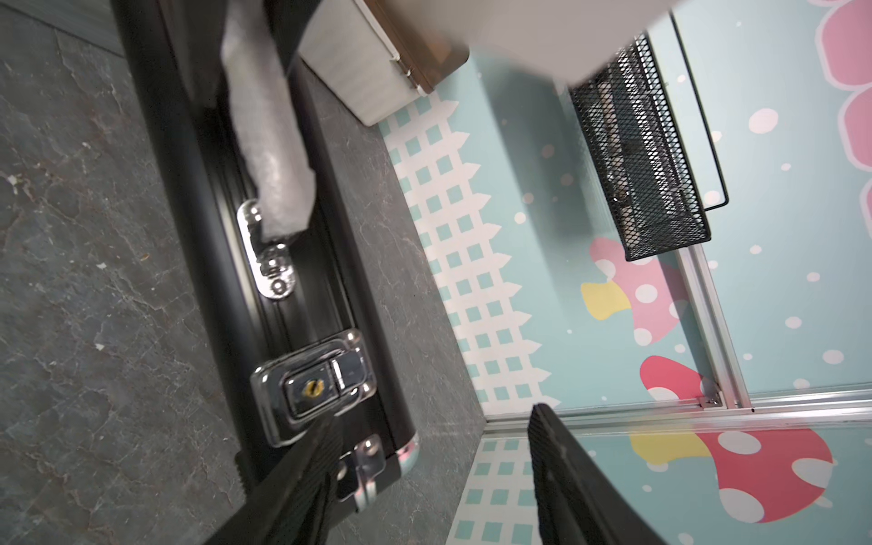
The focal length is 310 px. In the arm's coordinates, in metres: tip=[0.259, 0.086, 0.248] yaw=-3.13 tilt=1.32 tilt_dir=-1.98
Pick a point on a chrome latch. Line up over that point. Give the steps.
Chrome latch: pixel (270, 264)
Where the gripper would land: (121, 466)
Gap right in the picture ≈ -0.046 m (as if seen from straight overhead; perspective puts the point's pixel right of the landing spot)
Gap up in the picture ≈ 0.049 m
Picture right, in the arm's axes = (cos(yaw), sin(yaw)) = (cos(-3.13), sin(-3.13)) = (-1.000, -0.012)
Picture up, in the arm's axes = (-sin(yaw), cos(yaw)) = (0.012, -1.000)
Move = gap right * picture right + gap up * picture up = -0.046 * (-1.000, -0.012) + 0.049 * (0.012, -1.000) = (0.047, -0.048) m
Goal = tip + move = (0.259, 0.086) + (0.047, -0.048) = (0.306, 0.038) m
Length of the move = sqrt(0.047^2 + (-0.048)^2) = 0.067 m
Lined up before the move (within 0.02 m)? 0.067 >= 0.02, so no
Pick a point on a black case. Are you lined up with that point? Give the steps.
Black case: pixel (259, 328)
Where the gripper would land: (121, 466)
Gap right in the picture ≈ -0.040 m (as if seen from straight overhead; perspective puts the point's pixel right of the landing spot)
Gap up in the picture ≈ 0.029 m
Picture right, in the arm's axes = (cos(yaw), sin(yaw)) = (cos(-3.13), sin(-3.13)) = (-1.000, -0.012)
Picture up, in the arm's axes = (-sin(yaw), cos(yaw)) = (0.012, -1.000)
Move = gap right * picture right + gap up * picture up = -0.040 * (-1.000, -0.012) + 0.029 * (0.012, -1.000) = (0.040, -0.029) m
Goal = tip + move = (0.259, 0.086) + (0.040, -0.029) = (0.299, 0.057) m
Length of the move = sqrt(0.040^2 + (-0.029)^2) = 0.049 m
Lined up (within 0.02 m)? 0.049 >= 0.02, so no
